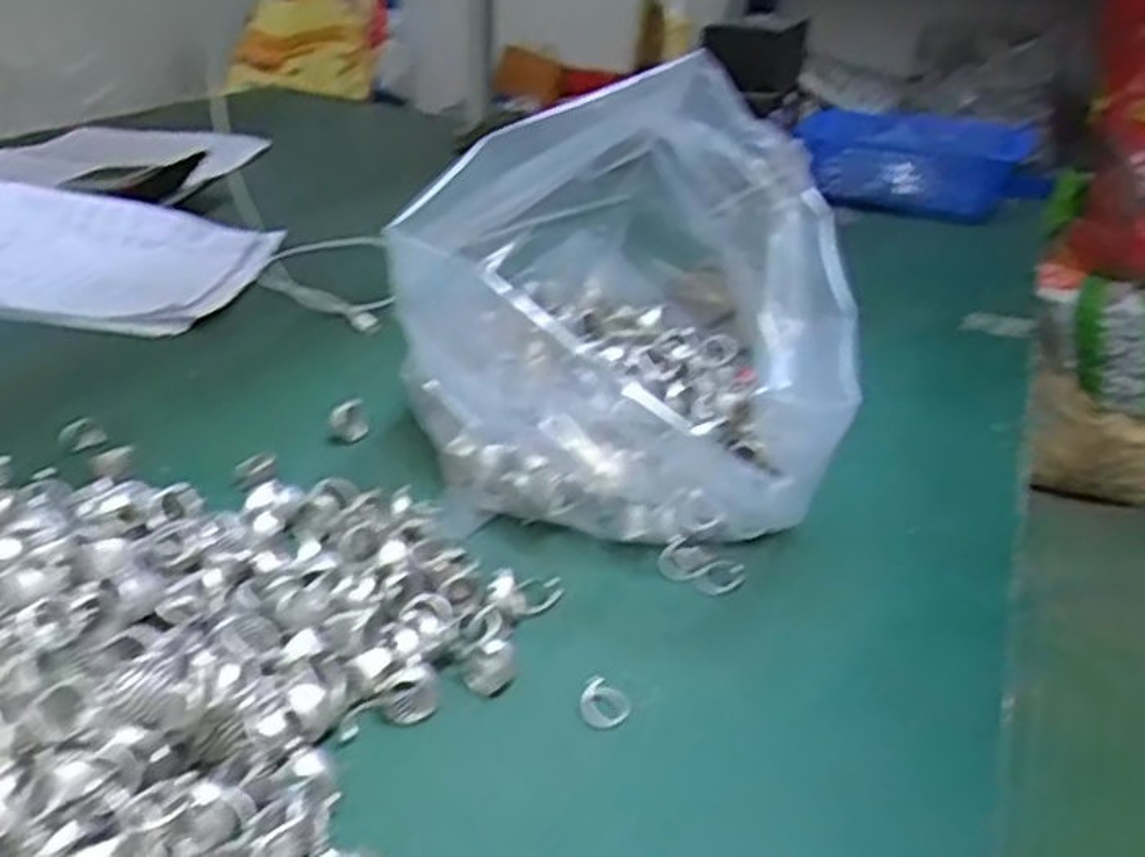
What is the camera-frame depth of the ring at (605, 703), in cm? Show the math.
Edge pixels: (601, 676), (601, 730)
Real span across the view: about 2.4 cm
Span in pixels = 730 - 676 = 54 px
Focal length: about 970 px
Distance from the camera = focal length * real span / span in pixels = 970 * 2.4 / 54 = 43.1 cm
